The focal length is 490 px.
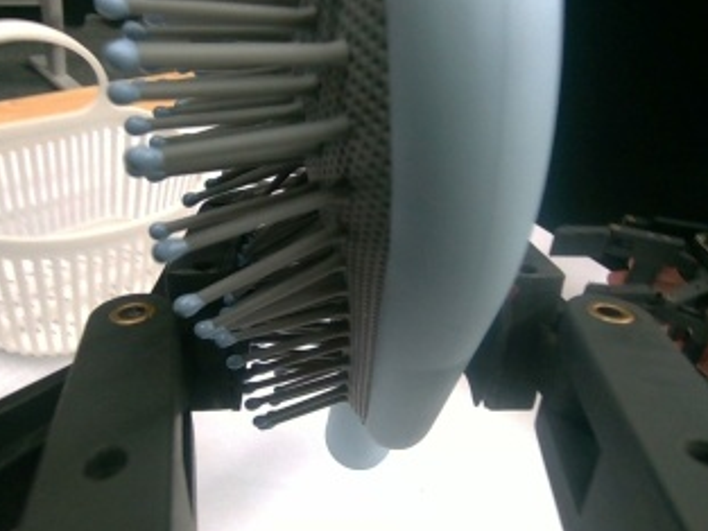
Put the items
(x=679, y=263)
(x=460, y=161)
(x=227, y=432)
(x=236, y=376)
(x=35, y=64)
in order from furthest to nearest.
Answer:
1. (x=35, y=64)
2. (x=679, y=263)
3. (x=227, y=432)
4. (x=236, y=376)
5. (x=460, y=161)

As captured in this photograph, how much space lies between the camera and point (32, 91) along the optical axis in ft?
4.917

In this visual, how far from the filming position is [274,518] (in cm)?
24.0

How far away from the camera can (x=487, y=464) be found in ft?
1.016

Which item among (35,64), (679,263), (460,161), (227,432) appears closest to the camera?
(460,161)

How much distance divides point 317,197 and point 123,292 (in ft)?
0.714

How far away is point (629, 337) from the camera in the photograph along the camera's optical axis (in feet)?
0.249

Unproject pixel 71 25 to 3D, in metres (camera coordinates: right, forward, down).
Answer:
(-0.984, 1.633, -0.835)

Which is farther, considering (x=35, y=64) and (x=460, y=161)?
(x=35, y=64)

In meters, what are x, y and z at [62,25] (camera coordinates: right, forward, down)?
(-0.929, 1.492, -0.764)

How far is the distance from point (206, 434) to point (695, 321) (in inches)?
11.56

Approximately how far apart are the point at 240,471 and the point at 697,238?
0.337m

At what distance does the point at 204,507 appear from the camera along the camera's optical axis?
23.1cm

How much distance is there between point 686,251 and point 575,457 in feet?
1.129

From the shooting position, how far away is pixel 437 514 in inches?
10.79

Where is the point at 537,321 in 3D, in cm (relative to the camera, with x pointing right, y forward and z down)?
(3.2, 8.9, 1.0)

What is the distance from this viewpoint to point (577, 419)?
0.260 ft

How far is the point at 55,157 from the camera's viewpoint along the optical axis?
0.267m

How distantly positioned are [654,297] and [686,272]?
0.050m

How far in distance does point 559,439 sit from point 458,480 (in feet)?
0.779

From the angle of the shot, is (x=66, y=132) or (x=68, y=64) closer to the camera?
(x=66, y=132)

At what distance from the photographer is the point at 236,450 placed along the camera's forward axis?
0.844ft

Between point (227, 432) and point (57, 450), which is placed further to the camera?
point (227, 432)
